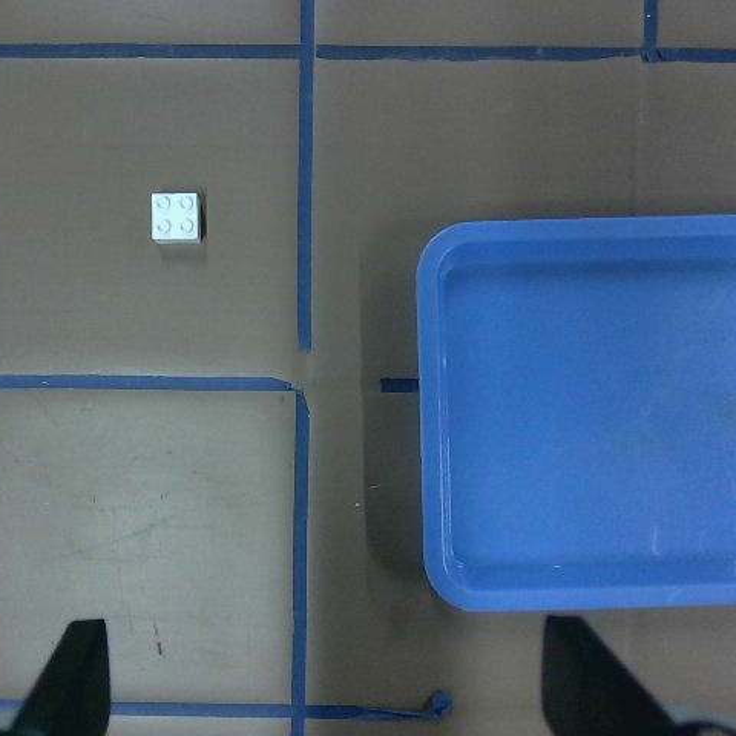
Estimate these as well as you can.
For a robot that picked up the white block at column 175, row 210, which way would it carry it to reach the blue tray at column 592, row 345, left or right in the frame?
Right
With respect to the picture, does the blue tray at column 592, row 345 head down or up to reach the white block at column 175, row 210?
Up
